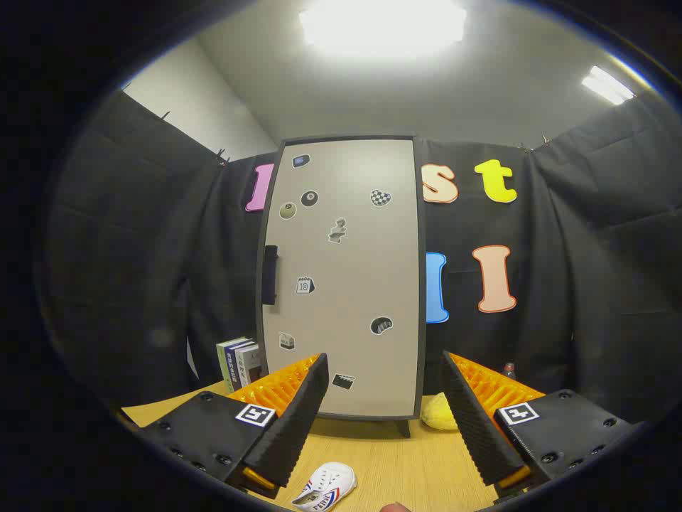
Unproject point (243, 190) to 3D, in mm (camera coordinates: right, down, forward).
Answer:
(-567, -415, 1194)

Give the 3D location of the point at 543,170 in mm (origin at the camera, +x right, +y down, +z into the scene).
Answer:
(898, -486, 702)

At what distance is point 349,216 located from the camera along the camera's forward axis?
0.518 metres

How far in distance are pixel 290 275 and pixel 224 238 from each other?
0.876 m

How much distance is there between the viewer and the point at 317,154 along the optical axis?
56.9 cm

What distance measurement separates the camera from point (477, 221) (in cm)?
91.1

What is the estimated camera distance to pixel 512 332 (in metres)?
0.760

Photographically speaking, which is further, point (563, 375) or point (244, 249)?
point (244, 249)

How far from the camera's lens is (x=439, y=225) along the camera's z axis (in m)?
0.962

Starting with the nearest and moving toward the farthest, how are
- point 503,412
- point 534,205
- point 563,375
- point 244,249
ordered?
point 503,412 → point 563,375 → point 534,205 → point 244,249

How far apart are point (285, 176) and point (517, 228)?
38.56 inches

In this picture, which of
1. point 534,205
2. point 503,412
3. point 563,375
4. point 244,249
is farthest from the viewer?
point 244,249

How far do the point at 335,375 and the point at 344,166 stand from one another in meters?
0.571

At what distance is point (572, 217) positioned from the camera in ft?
1.888

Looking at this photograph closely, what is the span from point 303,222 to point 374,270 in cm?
20.8

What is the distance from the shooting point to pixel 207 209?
1.216 meters

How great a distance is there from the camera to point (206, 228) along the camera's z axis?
1.191 m

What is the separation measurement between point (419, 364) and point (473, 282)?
62.7 centimetres

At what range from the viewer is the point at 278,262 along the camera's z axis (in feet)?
1.734

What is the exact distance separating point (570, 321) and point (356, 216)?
36.16 inches

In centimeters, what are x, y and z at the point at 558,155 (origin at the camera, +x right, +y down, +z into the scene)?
(97.2, -58.2, 62.3)

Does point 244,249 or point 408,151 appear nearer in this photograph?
point 408,151
